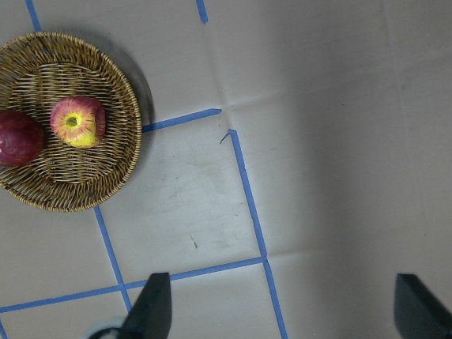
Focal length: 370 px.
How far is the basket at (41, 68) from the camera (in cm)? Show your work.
Physical span: about 24.8 cm
Edge pixels: (65, 35), (65, 211)
Apparent span = 211 - 35 = 176 px
Depth = focal length * physical span / apparent span = 370 * 24.8 / 176 = 52.1 cm
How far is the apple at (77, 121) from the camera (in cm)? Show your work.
Physical span: about 6.8 cm
Edge pixels: (77, 96), (77, 147)
Apparent span = 147 - 96 = 51 px
Depth = focal length * physical span / apparent span = 370 * 6.8 / 51 = 49.3 cm
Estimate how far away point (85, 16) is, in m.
0.52
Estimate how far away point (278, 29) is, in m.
0.50
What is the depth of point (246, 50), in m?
0.51
